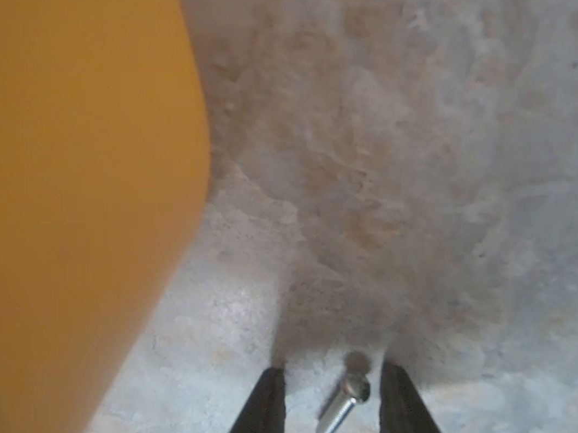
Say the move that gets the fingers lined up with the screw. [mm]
right 5 millimeters, down 4 millimeters
